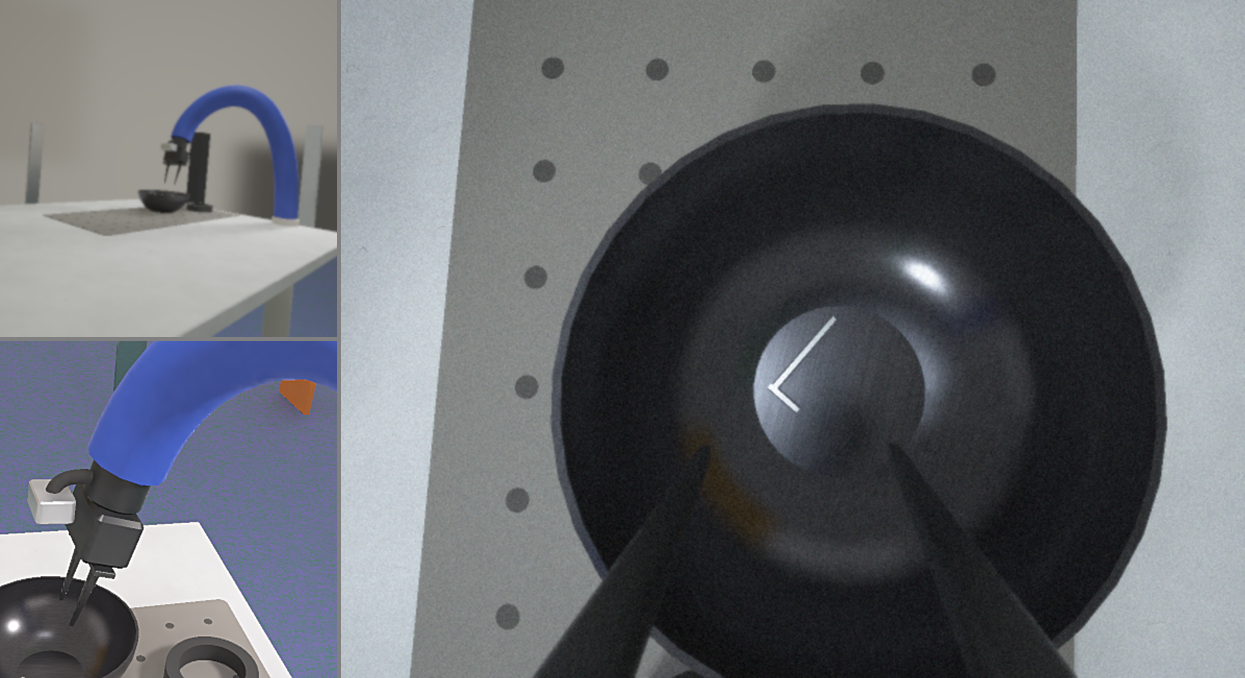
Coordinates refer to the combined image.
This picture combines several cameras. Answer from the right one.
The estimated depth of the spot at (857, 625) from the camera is 0.171 m.
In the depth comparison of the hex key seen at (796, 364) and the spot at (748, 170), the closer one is the spot at (748, 170).
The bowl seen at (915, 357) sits 0.211 m from the camera.
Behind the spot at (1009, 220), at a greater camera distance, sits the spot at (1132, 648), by 0.034 m.
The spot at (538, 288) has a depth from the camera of 0.224 m.
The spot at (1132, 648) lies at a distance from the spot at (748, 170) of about 0.252 m.
